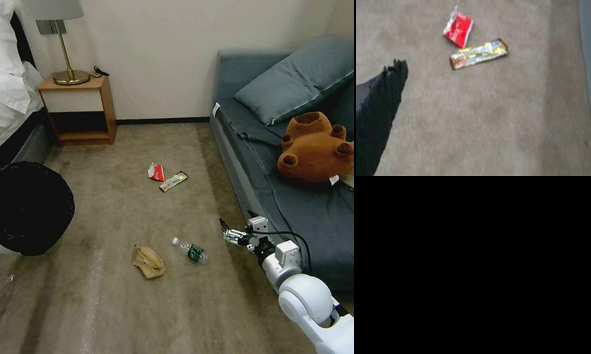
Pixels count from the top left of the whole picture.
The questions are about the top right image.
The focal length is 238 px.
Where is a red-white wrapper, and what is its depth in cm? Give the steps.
Location: (458, 31)
Edge pixels: (448, 21), (470, 32)
Size in the image = sqrt((470 - 448)**2 + (32 - 21)**2) = 25 px
Actual size ~ 9.2 cm
Distance = focal length * actual size / size in the image = 238 * 9.2 / 25 = 87.6 cm
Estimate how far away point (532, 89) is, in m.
0.753
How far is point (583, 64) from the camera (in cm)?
86.3
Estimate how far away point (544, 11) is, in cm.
110.5
